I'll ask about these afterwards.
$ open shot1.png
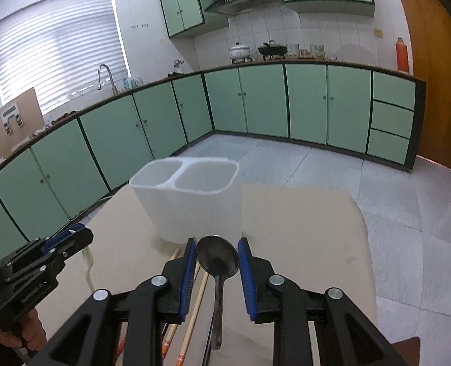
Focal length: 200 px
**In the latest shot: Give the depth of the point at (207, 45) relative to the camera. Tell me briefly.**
Maybe 217.3 cm.

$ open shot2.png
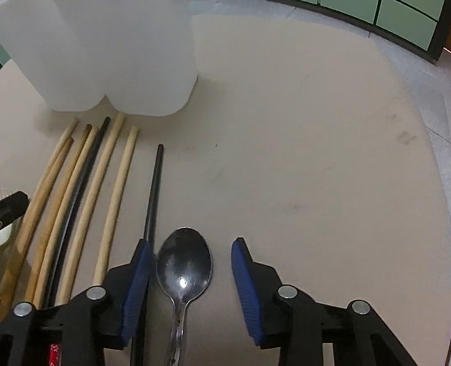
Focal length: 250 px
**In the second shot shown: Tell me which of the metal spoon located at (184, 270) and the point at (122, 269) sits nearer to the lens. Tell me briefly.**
The point at (122, 269), I think.

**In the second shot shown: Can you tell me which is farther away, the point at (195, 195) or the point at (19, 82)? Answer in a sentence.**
The point at (19, 82) is more distant.

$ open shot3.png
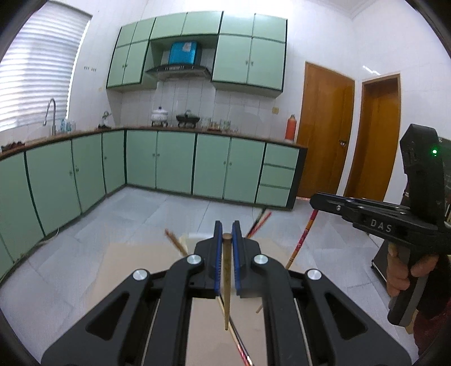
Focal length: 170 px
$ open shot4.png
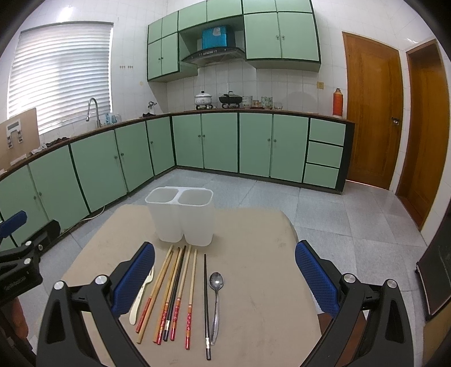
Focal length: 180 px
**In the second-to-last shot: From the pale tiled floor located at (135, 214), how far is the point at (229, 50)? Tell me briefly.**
Roughly 197.4 cm.

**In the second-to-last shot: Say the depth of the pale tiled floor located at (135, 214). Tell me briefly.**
147.3 cm.

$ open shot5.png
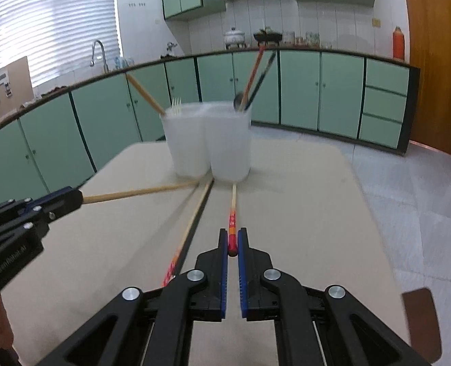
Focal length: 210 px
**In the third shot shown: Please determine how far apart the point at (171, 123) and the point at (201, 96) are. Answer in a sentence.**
That's roughly 55.4 cm.

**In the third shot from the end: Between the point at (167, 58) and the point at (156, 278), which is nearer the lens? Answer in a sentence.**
I'd say the point at (156, 278).

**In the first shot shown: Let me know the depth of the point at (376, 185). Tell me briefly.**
105.0 cm, roughly.

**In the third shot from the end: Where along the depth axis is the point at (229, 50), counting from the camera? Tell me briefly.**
148.1 cm from the camera.

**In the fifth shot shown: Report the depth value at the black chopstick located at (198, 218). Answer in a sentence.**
It's about 29.1 cm away.

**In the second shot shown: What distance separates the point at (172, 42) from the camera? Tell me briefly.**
Depth: 12.5 cm.

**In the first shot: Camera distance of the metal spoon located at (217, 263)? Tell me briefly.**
11.8 cm.

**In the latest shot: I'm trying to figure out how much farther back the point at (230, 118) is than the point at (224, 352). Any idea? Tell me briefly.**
by 14.9 cm

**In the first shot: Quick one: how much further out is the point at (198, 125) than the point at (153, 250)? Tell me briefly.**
About 174.6 cm.

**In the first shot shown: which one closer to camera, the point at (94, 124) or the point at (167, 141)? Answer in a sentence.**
The point at (94, 124) is nearer the lens.

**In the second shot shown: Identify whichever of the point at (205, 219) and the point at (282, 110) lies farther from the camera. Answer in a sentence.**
The point at (282, 110) lies farther out.

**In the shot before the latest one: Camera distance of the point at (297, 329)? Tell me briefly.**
18.9 cm.

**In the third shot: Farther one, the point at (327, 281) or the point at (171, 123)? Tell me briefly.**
Probably the point at (171, 123).

